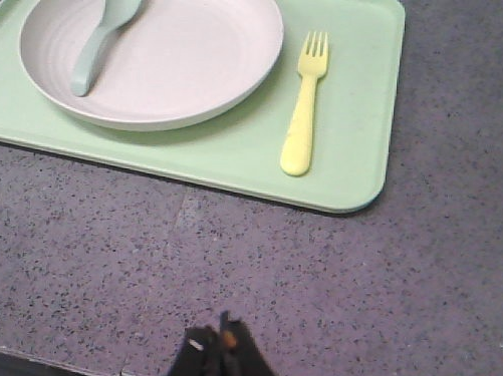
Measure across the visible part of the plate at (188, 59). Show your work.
Actual span: about 20.2 cm
Edges: (23, 65), (272, 65)
Span in the image = 272 - 23 = 249 px
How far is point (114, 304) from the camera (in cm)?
31.8
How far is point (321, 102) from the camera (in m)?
0.41
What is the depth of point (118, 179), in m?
0.37
